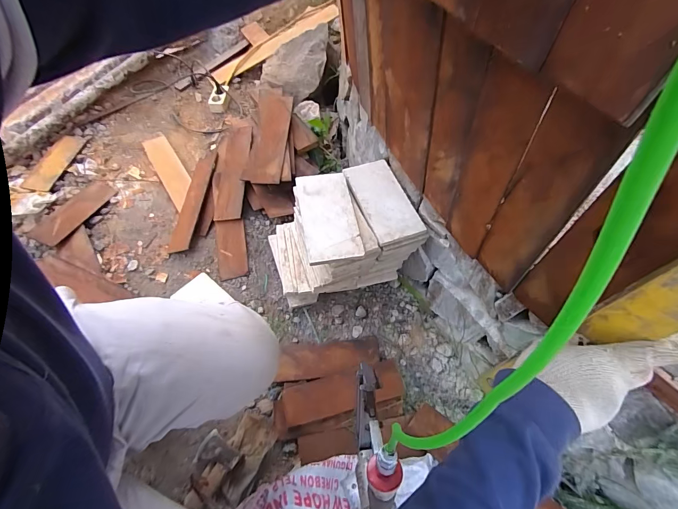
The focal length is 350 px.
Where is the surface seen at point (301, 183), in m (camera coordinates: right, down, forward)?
(-0.075, -0.143, 0.695)

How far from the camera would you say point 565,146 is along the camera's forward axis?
322 millimetres

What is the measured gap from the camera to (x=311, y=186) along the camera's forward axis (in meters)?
0.69

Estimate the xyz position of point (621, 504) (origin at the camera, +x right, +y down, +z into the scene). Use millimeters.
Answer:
(496, 439, 607)

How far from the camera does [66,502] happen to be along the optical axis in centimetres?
16.8

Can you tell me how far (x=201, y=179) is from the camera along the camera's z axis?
1.04 meters

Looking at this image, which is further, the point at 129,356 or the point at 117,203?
the point at 117,203

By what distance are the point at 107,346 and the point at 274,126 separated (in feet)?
2.58

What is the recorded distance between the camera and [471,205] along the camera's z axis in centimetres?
50.3

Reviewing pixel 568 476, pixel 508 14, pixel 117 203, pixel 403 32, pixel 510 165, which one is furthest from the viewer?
pixel 117 203

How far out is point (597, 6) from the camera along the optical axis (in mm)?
221

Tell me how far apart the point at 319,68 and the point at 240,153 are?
0.47 metres

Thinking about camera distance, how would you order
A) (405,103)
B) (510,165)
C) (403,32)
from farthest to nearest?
(405,103), (403,32), (510,165)

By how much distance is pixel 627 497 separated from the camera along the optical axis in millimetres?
582

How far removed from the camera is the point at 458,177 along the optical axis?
514mm

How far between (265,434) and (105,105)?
49.91 inches

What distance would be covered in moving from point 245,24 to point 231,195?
3.119ft

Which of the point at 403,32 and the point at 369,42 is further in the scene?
the point at 369,42

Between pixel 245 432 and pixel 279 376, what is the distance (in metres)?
0.12

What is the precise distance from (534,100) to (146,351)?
0.49m

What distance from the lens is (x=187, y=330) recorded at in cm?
43.1

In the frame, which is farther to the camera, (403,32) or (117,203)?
(117,203)

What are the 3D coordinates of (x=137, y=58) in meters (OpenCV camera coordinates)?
(-0.722, -0.699, 1.236)
